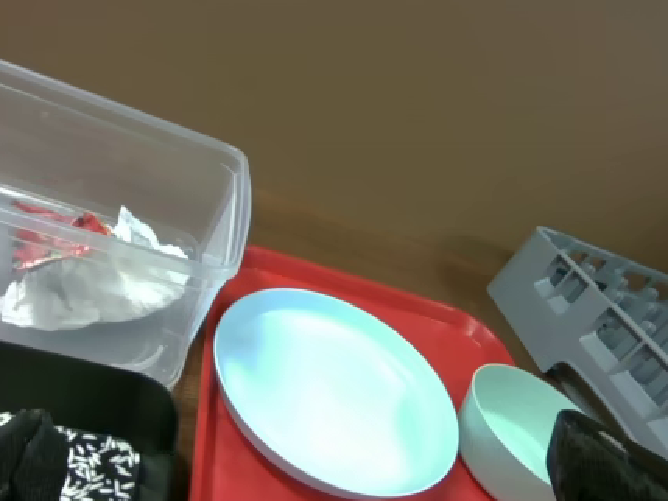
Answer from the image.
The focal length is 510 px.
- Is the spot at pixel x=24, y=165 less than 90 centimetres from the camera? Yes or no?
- yes
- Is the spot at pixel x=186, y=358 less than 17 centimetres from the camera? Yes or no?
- no
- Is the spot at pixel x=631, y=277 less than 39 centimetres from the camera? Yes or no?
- no
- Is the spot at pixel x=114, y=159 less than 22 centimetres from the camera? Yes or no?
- no
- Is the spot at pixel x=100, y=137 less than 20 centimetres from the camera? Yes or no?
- no
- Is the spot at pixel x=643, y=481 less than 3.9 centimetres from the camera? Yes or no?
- no
